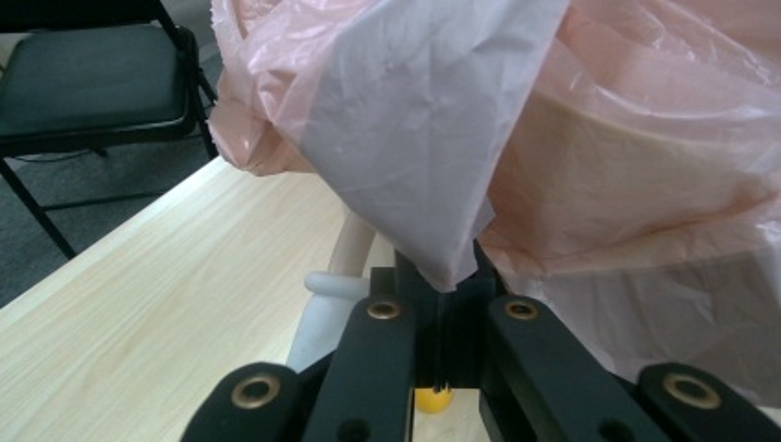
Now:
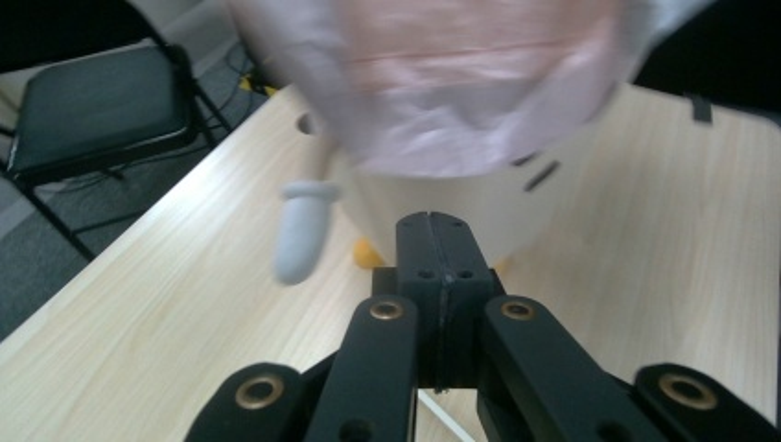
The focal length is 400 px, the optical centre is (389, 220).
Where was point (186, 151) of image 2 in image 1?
[179, 139]
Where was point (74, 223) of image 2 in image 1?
[45, 196]
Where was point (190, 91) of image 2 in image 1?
[193, 80]
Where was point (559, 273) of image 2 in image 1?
hidden
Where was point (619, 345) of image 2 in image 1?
out of view
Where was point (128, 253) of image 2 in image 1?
[104, 263]
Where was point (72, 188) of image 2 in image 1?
[48, 159]
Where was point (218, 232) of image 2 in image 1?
[209, 253]
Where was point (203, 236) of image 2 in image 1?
[192, 255]
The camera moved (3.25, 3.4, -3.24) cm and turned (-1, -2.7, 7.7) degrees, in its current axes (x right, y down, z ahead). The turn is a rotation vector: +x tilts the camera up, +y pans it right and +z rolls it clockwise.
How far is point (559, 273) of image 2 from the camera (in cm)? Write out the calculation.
Match in image 1: hidden, so can't triangulate
Estimated depth ~ 38.0 cm
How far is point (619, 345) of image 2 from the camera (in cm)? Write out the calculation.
Match in image 1: out of view, so can't triangulate
Estimated depth ~ 33.8 cm
